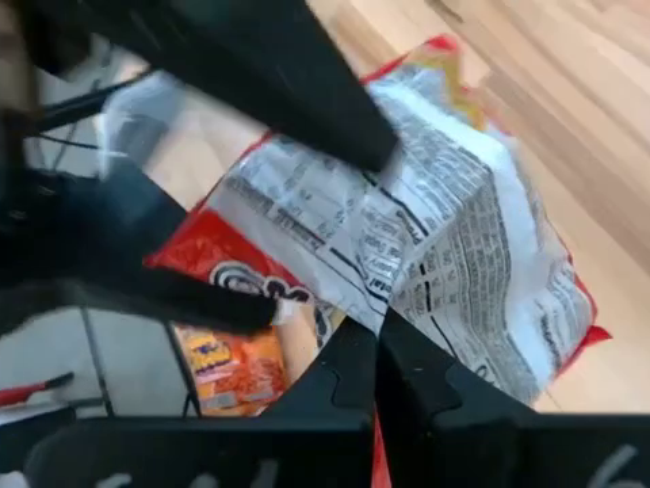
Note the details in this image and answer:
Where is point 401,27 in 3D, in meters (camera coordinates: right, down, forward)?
(0.069, -0.193, 0.391)

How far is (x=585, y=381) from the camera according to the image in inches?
11.16

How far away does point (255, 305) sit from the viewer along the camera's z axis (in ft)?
0.383

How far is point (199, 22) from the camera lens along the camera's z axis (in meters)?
0.062

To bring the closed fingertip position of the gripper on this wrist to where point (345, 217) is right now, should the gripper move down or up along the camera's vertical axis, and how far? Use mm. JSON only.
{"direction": "up", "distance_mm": 24}

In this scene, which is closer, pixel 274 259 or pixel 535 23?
pixel 274 259

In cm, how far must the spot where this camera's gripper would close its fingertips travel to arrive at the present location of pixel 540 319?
4.8

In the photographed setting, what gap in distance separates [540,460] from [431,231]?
6.2 cm

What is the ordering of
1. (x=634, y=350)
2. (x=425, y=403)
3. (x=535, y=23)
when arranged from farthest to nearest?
(x=535, y=23)
(x=634, y=350)
(x=425, y=403)

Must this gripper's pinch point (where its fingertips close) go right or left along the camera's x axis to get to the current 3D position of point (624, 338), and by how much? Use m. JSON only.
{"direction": "right", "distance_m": 0.178}

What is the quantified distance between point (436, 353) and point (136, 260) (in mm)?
82

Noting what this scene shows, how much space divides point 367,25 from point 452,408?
0.425m

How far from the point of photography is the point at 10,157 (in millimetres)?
113

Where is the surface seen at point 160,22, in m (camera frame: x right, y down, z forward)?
(-0.024, -0.032, 0.063)

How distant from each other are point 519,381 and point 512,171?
0.181 feet

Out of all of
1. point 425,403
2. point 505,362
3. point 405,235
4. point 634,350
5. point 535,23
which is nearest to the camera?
point 425,403

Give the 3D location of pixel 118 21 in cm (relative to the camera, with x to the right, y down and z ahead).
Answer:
(-3.0, -3.3, 6.4)

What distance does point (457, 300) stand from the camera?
0.349 feet

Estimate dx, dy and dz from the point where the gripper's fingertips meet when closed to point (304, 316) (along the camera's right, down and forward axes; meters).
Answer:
(-0.034, 0.054, 0.335)

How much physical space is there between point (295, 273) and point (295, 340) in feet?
1.193

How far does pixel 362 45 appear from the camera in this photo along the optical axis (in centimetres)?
41.7

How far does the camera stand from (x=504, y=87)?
33.0 centimetres

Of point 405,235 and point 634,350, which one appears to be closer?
point 405,235

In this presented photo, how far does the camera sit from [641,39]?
27.6 centimetres

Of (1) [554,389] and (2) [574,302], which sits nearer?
(2) [574,302]

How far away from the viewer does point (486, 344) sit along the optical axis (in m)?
0.112

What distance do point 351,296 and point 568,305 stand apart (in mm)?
71
